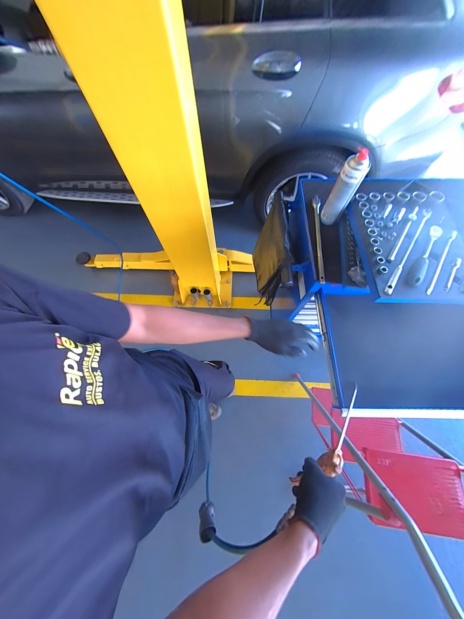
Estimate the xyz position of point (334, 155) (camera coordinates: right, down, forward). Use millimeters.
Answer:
(647, -972, 1253)

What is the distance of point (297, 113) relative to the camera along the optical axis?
111.0 centimetres

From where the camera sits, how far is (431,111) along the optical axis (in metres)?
1.211

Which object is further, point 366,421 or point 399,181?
point 366,421

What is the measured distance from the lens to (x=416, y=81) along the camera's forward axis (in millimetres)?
1180

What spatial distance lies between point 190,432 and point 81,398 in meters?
0.308

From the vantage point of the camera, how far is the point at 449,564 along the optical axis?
50.04 inches

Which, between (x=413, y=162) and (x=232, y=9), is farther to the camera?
(x=232, y=9)

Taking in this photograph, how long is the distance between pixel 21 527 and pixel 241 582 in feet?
1.123

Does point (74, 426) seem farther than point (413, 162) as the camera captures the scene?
No

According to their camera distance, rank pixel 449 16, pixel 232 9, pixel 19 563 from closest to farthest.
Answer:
pixel 19 563 < pixel 449 16 < pixel 232 9

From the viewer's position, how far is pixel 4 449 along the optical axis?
0.136 meters

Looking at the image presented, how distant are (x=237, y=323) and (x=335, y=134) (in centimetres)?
137.2

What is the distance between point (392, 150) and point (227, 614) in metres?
1.912

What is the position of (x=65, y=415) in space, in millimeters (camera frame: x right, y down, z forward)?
(-153, 97, 183)

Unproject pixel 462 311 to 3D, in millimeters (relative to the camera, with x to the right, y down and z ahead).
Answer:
(805, 6, 693)

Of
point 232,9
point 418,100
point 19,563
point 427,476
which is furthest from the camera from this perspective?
point 232,9

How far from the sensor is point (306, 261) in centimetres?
68.5

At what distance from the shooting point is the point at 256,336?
0.471 m

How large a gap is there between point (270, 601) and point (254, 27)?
1885 millimetres

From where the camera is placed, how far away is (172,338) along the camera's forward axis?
1.440ft

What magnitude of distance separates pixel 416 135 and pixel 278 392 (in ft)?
5.722

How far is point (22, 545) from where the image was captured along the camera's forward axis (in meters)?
0.129
